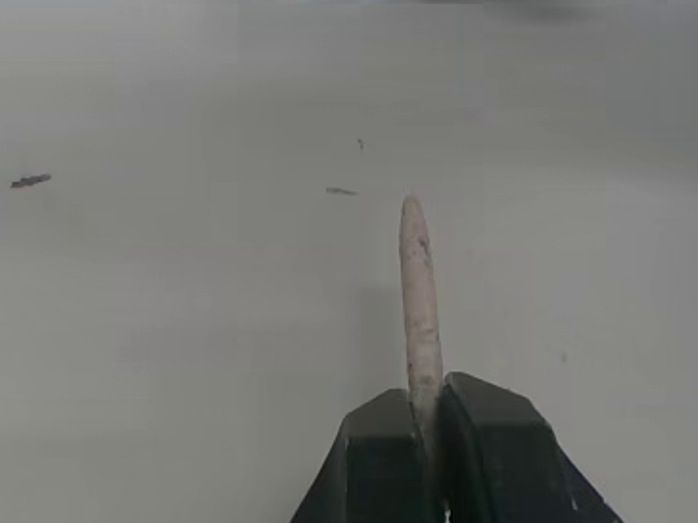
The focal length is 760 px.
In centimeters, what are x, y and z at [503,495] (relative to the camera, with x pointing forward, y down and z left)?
(6.7, 2.1, -1.4)

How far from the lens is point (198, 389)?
12.1cm

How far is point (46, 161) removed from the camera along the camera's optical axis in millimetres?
154

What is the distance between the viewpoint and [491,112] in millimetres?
177

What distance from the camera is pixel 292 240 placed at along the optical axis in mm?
144

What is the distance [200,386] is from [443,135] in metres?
0.081

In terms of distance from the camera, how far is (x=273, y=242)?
14.4 cm

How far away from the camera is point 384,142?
0.166 meters

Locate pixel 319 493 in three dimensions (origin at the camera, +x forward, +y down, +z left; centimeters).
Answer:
(7.2, 2.3, 0.3)

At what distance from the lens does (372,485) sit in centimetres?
7.0

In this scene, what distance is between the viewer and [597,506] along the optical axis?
67mm

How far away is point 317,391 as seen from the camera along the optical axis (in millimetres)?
123

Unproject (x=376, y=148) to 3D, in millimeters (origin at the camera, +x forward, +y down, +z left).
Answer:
(165, -24, -6)
